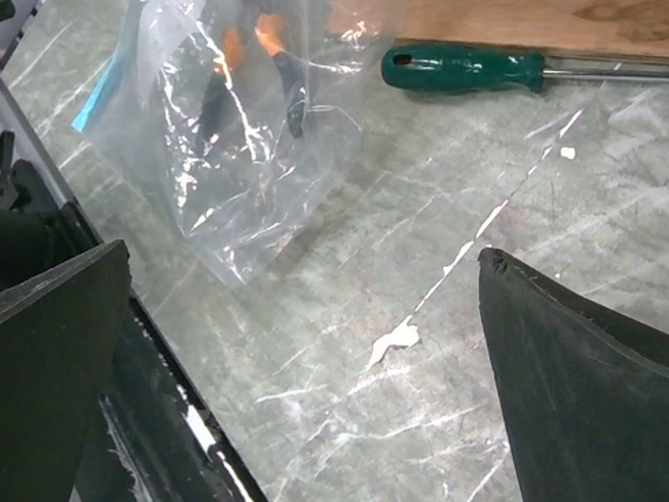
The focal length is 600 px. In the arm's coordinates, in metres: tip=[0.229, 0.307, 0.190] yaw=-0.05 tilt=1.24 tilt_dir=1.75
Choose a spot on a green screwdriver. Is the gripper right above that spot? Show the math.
Green screwdriver: pixel (442, 67)
Where the gripper would land: (509, 311)
Gap right in the picture ≈ -0.017 m
Gap up in the picture ≈ 0.126 m
Picture right, in the arm's axes = (cos(yaw), sin(yaw)) = (cos(-0.05), sin(-0.05)) = (0.999, -0.050)
Picture up, in the arm's axes = (-sin(yaw), cos(yaw)) = (0.050, 0.999)
Move = gap right × picture right + gap up × picture up = -0.017 × (0.999, -0.050) + 0.126 × (0.050, 0.999) = (-0.011, 0.127) m
New position = tip + move = (0.229, 0.307) + (-0.011, 0.127) = (0.218, 0.434) m
Length of the move = √((-0.011)² + 0.127²) = 0.127 m
Lined up (within 0.02 m)? 0.127 ≥ 0.02, so no
